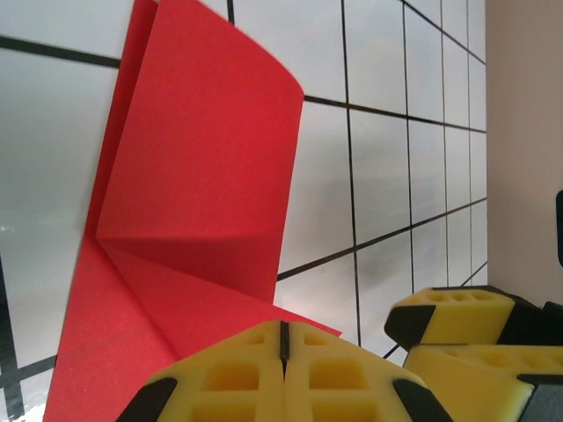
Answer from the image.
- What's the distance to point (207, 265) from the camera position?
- 156 mm.
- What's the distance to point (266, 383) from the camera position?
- 63 mm.
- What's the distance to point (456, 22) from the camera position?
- 410 mm.
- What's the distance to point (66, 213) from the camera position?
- 115 mm.
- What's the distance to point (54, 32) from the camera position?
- 111 mm.
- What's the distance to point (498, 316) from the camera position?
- 172 mm.
